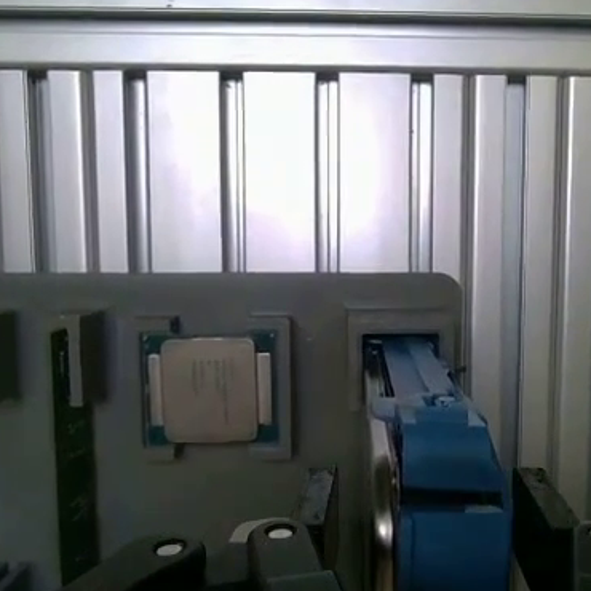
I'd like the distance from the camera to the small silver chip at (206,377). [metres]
0.24 metres
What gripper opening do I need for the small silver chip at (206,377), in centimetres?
4 centimetres
